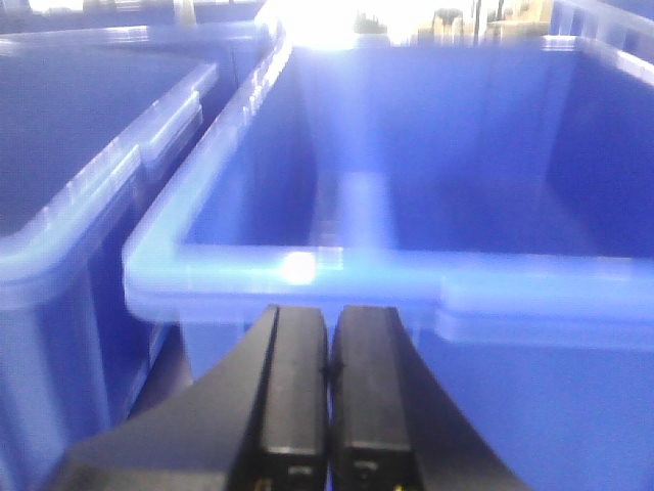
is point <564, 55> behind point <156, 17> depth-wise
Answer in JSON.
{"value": false}
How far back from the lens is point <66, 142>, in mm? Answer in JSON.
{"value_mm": 521}
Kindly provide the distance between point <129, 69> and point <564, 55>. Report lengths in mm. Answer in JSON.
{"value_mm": 465}
